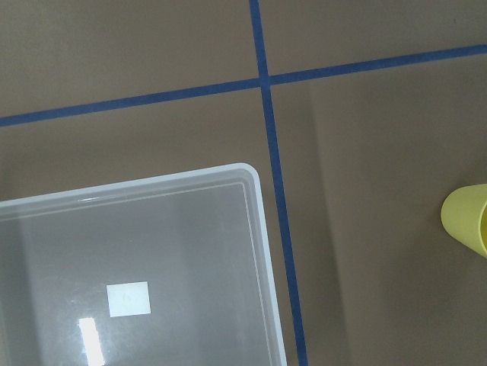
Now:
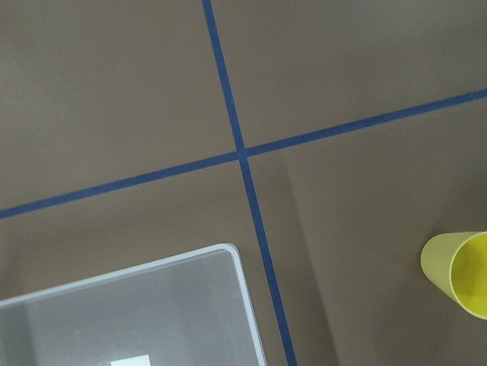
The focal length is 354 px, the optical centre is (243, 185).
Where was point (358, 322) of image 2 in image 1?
[367, 269]
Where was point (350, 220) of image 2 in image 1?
[372, 163]
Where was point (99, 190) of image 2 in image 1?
[107, 105]
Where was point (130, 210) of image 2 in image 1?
[139, 130]
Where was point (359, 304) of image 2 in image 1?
[371, 251]
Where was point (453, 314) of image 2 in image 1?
[466, 270]
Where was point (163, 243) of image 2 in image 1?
[171, 168]
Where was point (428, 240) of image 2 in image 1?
[452, 191]
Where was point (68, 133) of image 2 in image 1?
[77, 40]
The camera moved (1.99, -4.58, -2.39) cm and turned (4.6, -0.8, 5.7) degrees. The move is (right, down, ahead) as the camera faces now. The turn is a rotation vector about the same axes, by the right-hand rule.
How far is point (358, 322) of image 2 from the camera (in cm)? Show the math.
In image 1: (367, 269)
Lens distortion: small
Without the rotation = (367, 269) rotated by (-4.6, 0.8, -5.7) degrees = (385, 287)
Shift in y = 287 − 322 = -35 px
Pixels from centre = 287 − 185 = 102 px
Depth = (focal length × move down − pixels from centre × move ahead) / shift = (354 × (-4.58) − 102 × (-2.39)) / (-35) = (-1621.32 − (-243.78)) / (-35) = -1377.54 / (-35) = 39.4 cm
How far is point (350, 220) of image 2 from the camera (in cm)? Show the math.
In image 1: (372, 163)
Lens distortion: small
Without the rotation = (372, 163) rotated by (-4.6, 0.8, -5.7) degrees = (376, 178)
Shift in y = 178 − 220 = -42 px
Pixels from centre = 178 − 185 = -7 px
Depth = (focal length × move down − pixels from centre × move ahead) / shift = (354 × (-4.58) − (-7) × (-2.39)) / (-42) = (-1621.32 − 16.73) / (-42) = -1638.05 / (-42) = 39.0 cm
